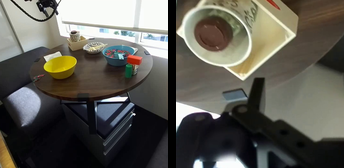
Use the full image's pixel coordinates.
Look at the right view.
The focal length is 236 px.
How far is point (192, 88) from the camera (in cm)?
52.1
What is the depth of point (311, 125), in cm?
105.8
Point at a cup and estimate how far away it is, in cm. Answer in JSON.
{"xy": [235, 52], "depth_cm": 32.4}
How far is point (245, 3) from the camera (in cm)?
32.8
